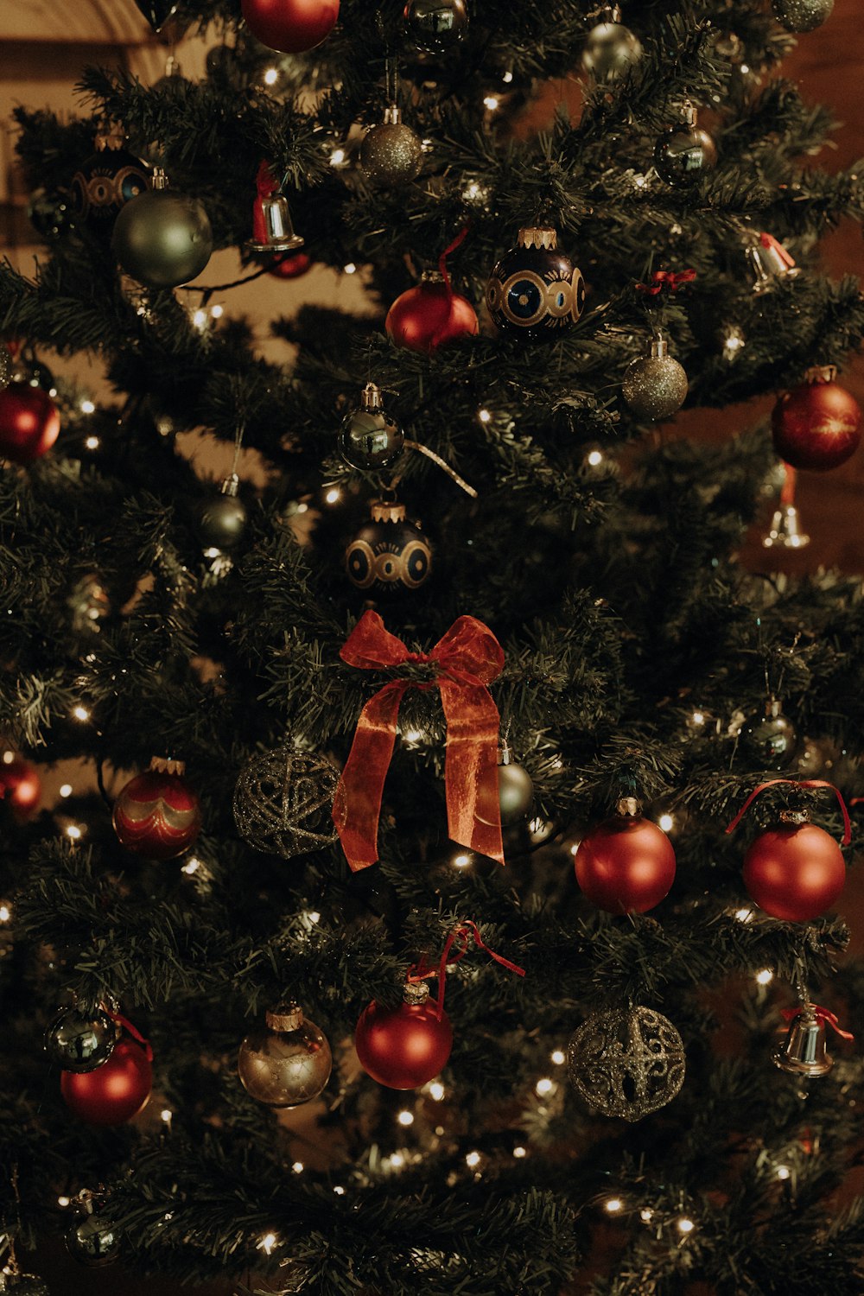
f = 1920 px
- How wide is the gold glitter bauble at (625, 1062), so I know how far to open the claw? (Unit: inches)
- 2.8 in
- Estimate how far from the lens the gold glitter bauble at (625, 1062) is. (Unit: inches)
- 45.8 in
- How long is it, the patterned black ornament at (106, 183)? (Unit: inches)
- 2.7 in
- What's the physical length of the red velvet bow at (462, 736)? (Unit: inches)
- 6.1 in
